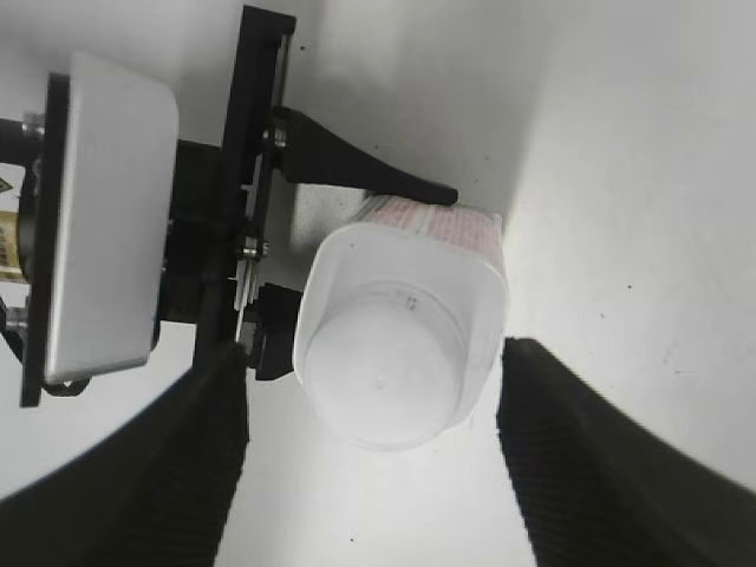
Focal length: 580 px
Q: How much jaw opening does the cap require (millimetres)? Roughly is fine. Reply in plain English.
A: Something like 37 millimeters.
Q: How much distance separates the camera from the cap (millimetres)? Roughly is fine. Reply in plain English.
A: Roughly 135 millimeters.
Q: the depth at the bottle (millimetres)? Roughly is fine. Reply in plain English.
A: 158 millimeters.
